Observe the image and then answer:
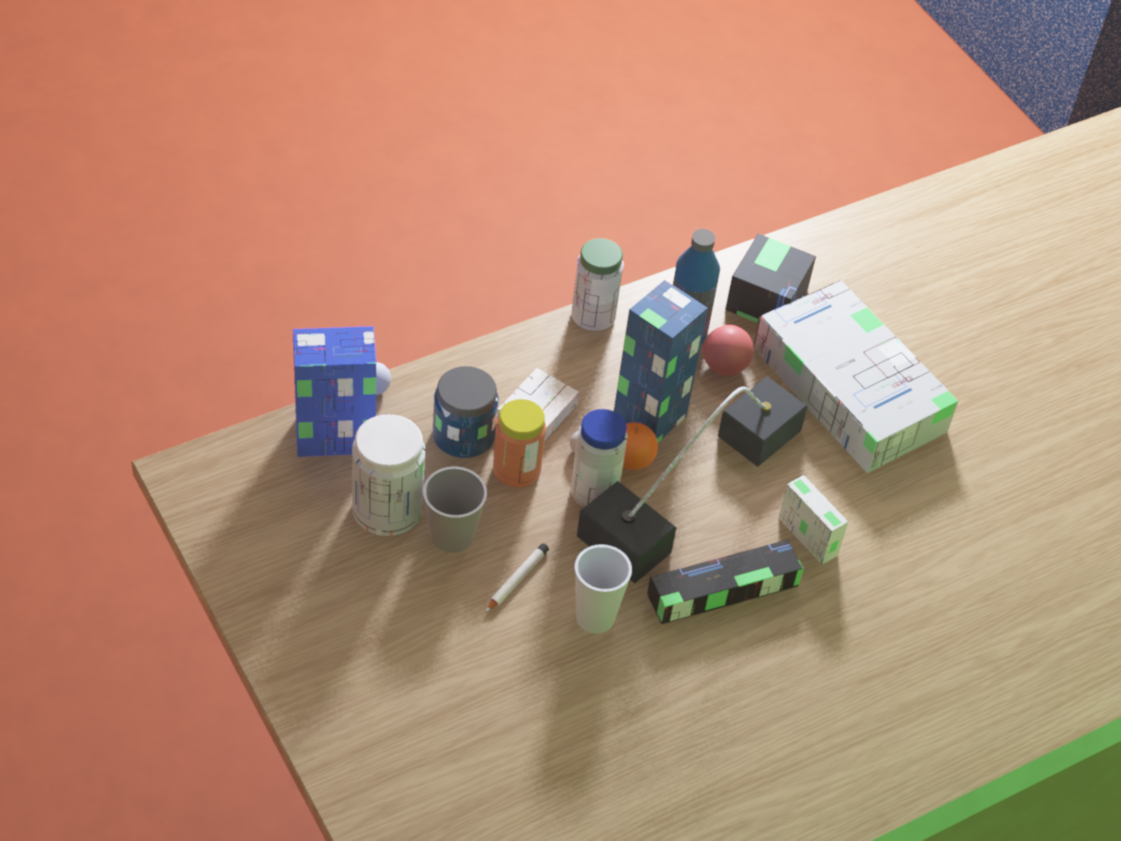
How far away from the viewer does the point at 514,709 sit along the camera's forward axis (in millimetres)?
2391

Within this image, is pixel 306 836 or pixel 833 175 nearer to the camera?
pixel 306 836

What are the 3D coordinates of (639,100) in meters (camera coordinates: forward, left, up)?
(4.045, -0.155, 0.626)

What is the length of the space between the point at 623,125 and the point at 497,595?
172.0 centimetres

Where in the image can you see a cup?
(454, 507)

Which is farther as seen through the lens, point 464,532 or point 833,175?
point 833,175

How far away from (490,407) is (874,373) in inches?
20.05

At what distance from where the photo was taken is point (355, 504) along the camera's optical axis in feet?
8.250

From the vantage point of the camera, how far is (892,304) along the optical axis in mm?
2850

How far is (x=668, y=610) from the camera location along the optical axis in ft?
8.077

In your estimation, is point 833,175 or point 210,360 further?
point 833,175

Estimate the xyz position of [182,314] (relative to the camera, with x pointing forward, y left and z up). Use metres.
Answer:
(3.599, 0.658, 0.185)

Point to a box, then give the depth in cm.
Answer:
(659,359), 253.6 cm

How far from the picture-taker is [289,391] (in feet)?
11.509

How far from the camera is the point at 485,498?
2472 mm

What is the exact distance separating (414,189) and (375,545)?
1440 millimetres

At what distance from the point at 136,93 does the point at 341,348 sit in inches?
64.70

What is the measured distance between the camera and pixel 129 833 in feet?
9.723

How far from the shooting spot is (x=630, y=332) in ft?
8.350
